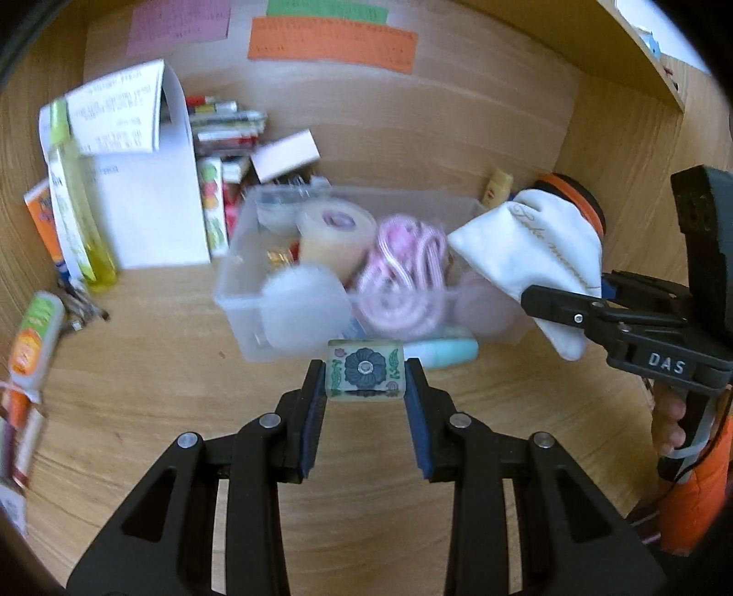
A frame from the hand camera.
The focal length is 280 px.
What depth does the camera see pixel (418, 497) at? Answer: 14.4 cm.
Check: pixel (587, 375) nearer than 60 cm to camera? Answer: Yes.
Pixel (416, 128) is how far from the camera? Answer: 33.9 cm.
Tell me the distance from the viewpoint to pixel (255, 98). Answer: 26.5 cm.
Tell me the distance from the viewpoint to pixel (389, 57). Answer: 26.1 cm.
